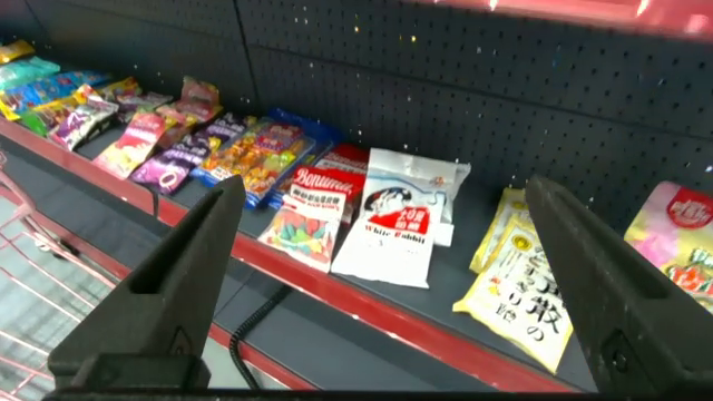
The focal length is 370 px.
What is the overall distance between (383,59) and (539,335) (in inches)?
17.98

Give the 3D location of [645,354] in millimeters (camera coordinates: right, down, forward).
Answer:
(57, 30, 71)

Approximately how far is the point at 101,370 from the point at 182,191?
0.66m

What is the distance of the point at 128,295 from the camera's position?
77 millimetres

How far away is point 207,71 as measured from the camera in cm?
82.9

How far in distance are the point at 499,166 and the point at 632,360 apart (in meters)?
0.58

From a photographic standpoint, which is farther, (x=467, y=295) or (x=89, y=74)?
(x=89, y=74)

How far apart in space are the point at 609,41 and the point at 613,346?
48.2cm

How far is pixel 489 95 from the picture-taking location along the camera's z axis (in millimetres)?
548

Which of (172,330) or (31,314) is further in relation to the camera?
(31,314)

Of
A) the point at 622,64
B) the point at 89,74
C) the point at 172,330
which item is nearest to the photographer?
the point at 172,330

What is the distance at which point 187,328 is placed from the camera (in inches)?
3.34

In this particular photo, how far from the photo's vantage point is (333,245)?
542 mm

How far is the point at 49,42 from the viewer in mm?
1096

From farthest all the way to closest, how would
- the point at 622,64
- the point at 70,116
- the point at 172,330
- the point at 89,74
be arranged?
the point at 89,74
the point at 70,116
the point at 622,64
the point at 172,330

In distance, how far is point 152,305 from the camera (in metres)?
0.07

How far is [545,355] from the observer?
42.1cm

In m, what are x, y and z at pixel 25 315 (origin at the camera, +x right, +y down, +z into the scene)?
(-0.963, 0.326, 1.058)

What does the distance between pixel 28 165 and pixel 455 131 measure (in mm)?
1567

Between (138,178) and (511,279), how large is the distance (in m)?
0.66

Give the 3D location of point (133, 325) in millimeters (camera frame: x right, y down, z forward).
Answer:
(-43, 24, 71)

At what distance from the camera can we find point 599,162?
1.750 ft

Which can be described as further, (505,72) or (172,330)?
(505,72)
